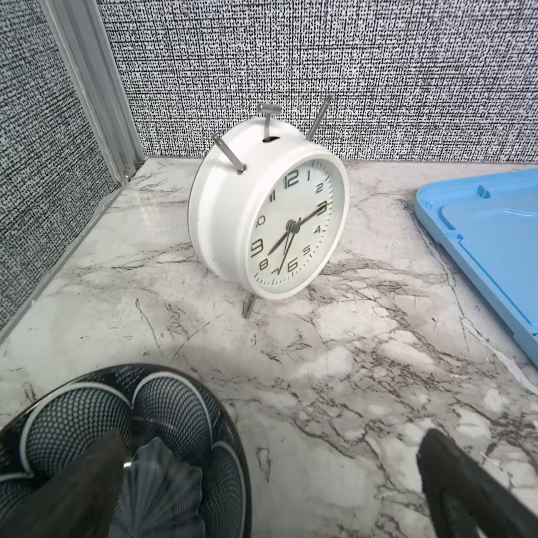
### Advance the TCP 5 centimetres along its approach direction: would it remain short of the black patterned plate at pixel <48, 433>? Write "absent" for anything that's not in the picture.
No

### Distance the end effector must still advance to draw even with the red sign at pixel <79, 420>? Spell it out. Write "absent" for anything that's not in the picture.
absent

